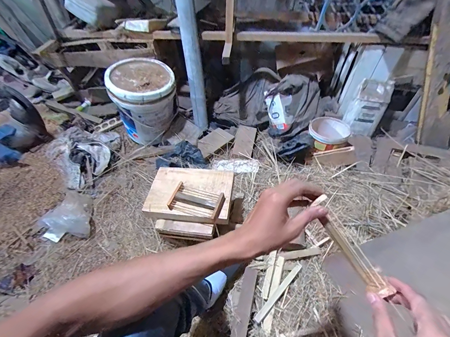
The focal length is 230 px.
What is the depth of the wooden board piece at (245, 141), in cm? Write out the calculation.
Opposite edges: (247, 126), (240, 156)
Physical size ~ 17.0 cm
Apparent size = sqrt((247 - 240)**2 + (156 - 126)**2) = 31 px
Depth = focal length * physical size / apparent size = 230 * 17.0 / 31 = 126.1 cm
